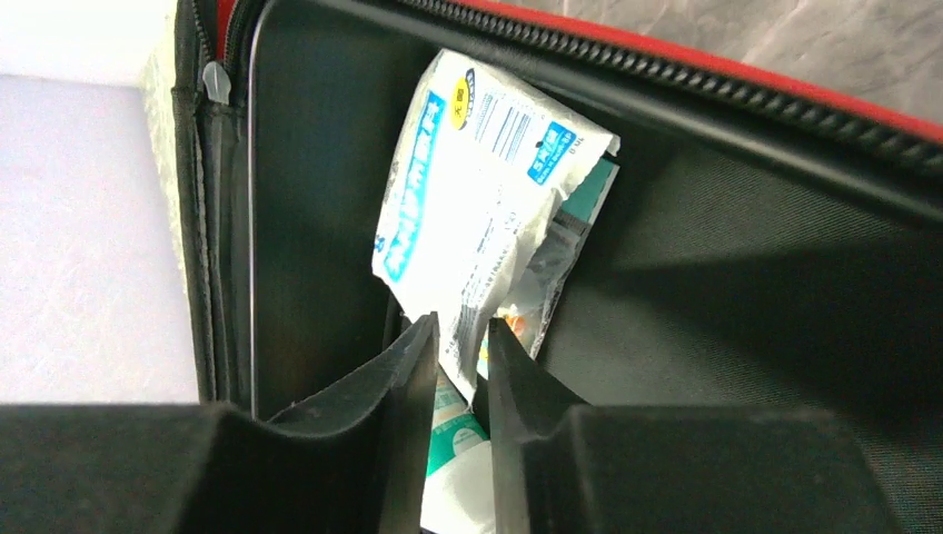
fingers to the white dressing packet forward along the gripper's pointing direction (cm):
3.2
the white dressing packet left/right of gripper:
right
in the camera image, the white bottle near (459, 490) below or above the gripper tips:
below
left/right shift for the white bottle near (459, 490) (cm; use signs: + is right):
-0.2
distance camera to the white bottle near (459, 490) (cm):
18.8
